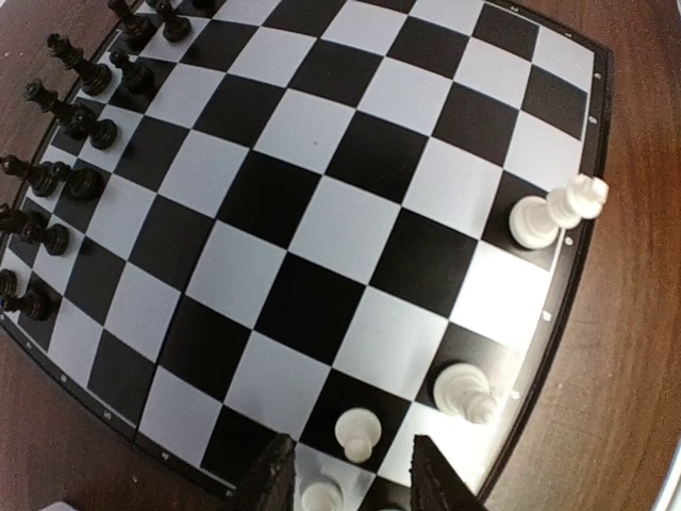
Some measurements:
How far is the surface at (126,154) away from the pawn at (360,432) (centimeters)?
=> Approximately 15.6 cm.
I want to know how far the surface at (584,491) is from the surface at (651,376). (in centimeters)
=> I get 6.5 cm.
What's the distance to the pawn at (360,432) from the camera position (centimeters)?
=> The camera is 11.6 cm from the pawn at (360,432).
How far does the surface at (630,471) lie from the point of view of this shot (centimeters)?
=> 12.3 cm, roughly.
